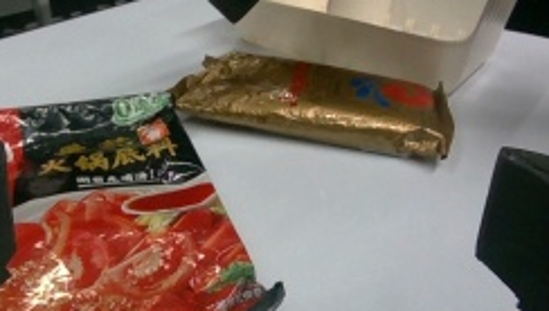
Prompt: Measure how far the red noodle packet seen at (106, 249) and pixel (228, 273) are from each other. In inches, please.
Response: Close to 2.0 inches.

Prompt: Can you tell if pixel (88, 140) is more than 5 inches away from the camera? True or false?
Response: True.

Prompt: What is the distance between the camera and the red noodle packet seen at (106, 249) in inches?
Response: The camera is 7.7 inches from the red noodle packet seen at (106, 249).

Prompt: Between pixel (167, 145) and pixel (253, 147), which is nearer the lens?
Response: Pretty sure it's pixel (167, 145).

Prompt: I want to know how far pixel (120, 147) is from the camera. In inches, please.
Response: The depth is 10.9 inches.

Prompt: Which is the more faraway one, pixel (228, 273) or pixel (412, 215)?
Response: Looks like pixel (412, 215).

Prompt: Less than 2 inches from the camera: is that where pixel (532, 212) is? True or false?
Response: False.

